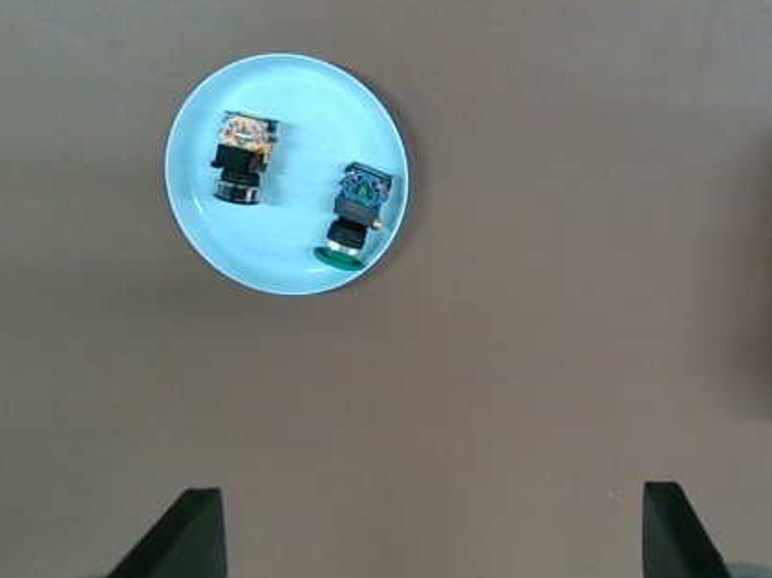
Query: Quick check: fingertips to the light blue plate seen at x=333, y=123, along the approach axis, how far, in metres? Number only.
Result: 0.389
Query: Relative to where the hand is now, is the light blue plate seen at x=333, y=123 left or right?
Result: left
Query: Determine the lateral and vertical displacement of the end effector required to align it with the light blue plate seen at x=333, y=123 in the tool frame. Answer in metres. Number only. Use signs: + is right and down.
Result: [-0.105, -0.111]
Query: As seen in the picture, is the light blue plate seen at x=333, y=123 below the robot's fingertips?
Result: no
